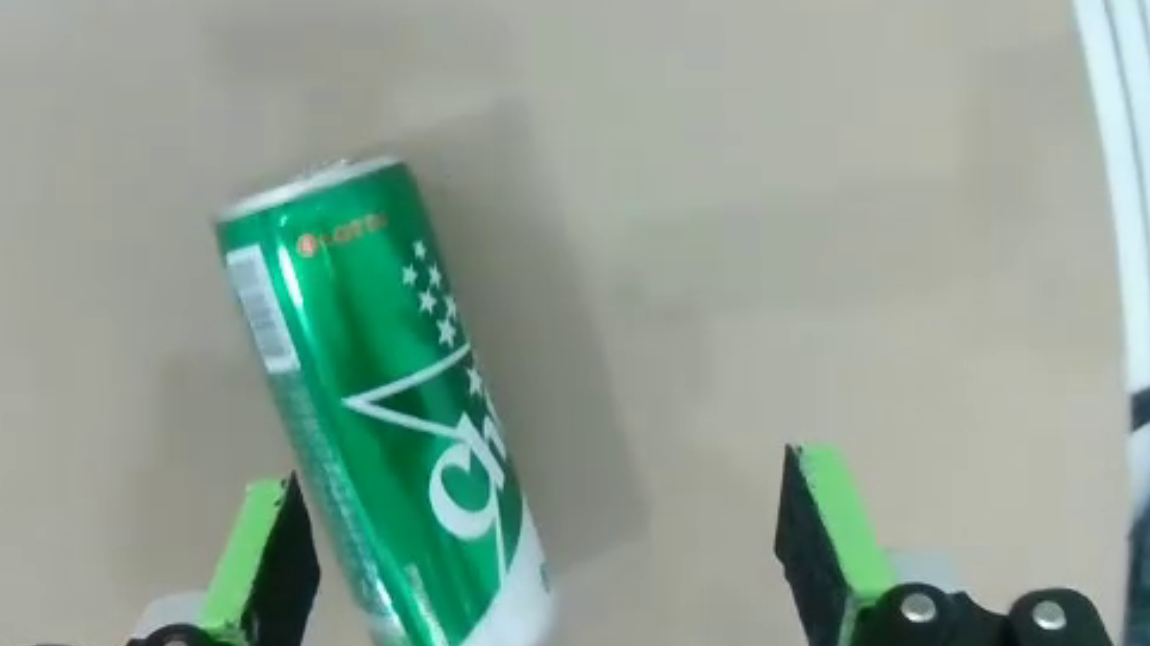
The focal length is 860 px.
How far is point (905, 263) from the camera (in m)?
0.247
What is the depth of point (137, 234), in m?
0.229
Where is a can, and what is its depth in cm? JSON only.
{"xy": [332, 253], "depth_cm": 18.4}
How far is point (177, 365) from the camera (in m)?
0.234
